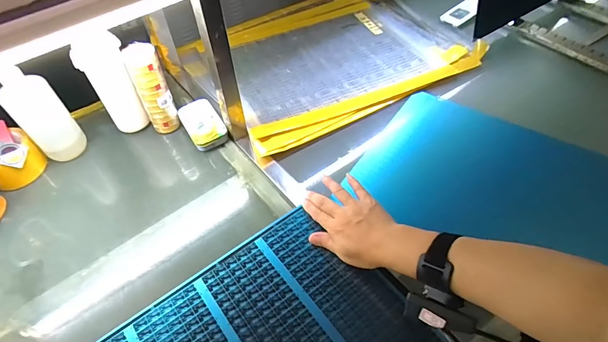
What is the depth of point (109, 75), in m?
0.605
